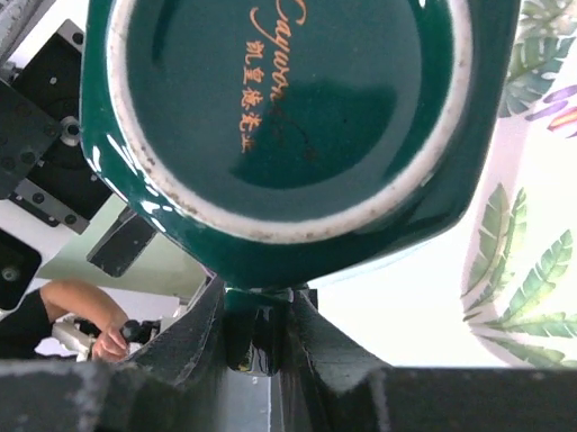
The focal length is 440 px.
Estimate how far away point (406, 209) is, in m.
0.085
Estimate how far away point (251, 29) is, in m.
0.083
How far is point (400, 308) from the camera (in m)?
0.350
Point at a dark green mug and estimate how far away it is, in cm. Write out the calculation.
Pixel: (290, 111)
Opposite edges: (82, 124), (493, 124)
Size in pixels = 493 - 82 = 411 px
True size ≈ 8.2 cm
Distance from the camera = focal length * true size / size in pixels = 440 * 8.2 / 411 = 8.8 cm
